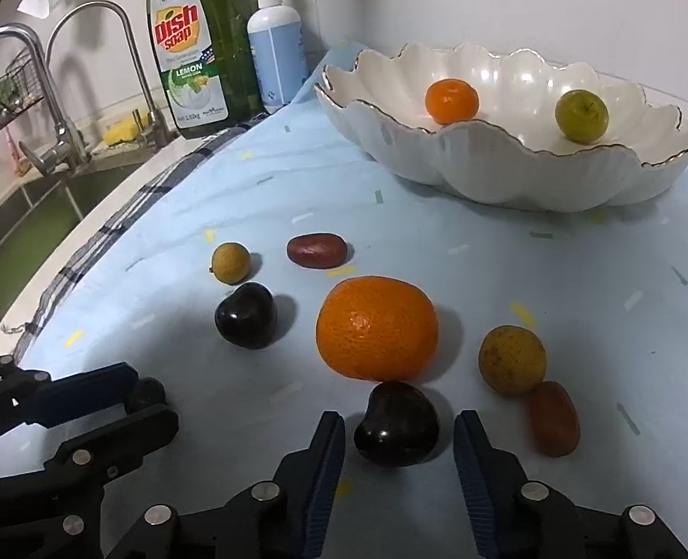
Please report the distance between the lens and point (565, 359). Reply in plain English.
About 13.1 cm from the camera.
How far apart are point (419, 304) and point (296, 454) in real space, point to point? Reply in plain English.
Best guess: 6.4 cm.
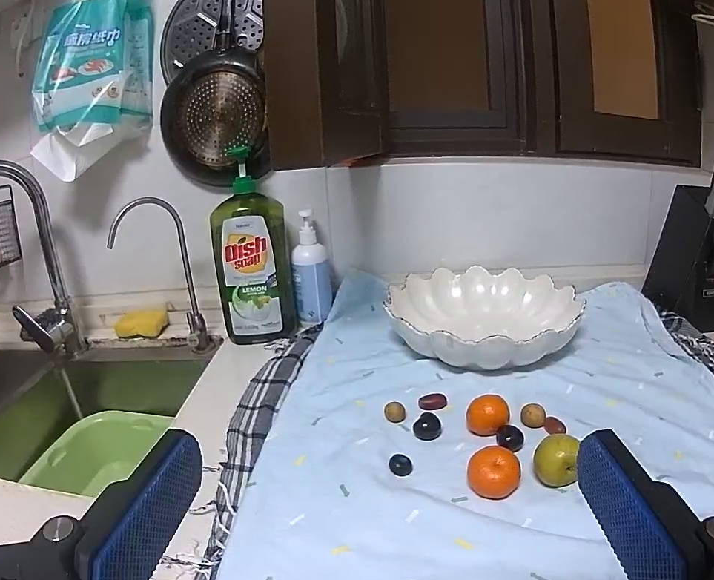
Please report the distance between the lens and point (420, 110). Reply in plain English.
About 82.3 cm from the camera.
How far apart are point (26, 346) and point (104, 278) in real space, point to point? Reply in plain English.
Best guess: 24.6 cm.
